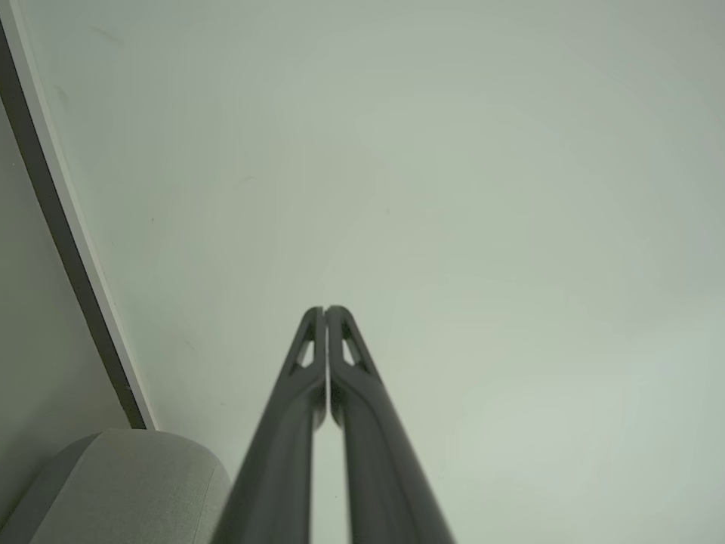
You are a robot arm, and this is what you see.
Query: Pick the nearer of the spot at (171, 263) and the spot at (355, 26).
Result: spot at (355, 26)
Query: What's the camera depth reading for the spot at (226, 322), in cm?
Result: 73.4
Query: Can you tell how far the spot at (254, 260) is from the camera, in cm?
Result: 67.4
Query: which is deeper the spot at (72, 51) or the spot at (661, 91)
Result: spot at (661, 91)
